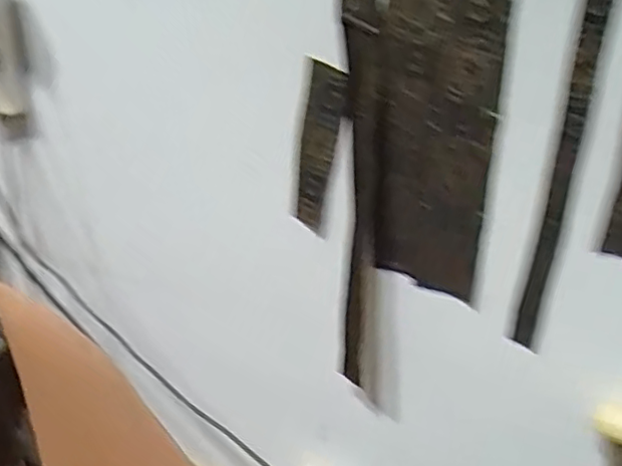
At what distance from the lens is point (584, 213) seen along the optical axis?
564 millimetres

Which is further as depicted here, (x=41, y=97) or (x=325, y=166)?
(x=41, y=97)

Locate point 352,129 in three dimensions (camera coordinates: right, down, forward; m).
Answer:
(0.041, -0.103, 0.610)

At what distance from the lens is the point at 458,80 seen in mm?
543

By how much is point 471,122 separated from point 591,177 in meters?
0.115

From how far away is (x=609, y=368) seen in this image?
1.938 ft

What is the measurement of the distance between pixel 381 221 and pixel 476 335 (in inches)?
6.00

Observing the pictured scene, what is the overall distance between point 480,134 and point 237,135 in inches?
11.45

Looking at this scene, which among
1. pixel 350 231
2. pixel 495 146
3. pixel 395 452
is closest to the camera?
pixel 495 146

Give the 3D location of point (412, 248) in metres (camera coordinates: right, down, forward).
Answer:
(0.104, 0.016, 0.630)

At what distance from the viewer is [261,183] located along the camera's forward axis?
2.304 feet

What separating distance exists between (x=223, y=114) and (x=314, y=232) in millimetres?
187

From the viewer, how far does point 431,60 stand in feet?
1.803

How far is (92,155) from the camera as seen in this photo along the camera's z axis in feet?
2.697

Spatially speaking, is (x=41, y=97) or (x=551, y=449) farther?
(x=41, y=97)

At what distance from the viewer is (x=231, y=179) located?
73.8cm

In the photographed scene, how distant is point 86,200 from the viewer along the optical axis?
83.1cm

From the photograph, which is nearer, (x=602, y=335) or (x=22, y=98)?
(x=602, y=335)

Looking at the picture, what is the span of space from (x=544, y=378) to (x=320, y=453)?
306 mm

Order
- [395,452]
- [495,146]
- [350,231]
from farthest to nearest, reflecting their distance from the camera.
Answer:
[395,452] → [350,231] → [495,146]

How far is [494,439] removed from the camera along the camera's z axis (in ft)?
2.208

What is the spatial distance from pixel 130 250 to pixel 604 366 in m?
0.582

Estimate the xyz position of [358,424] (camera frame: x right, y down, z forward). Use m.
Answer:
(0.058, 0.232, 0.748)
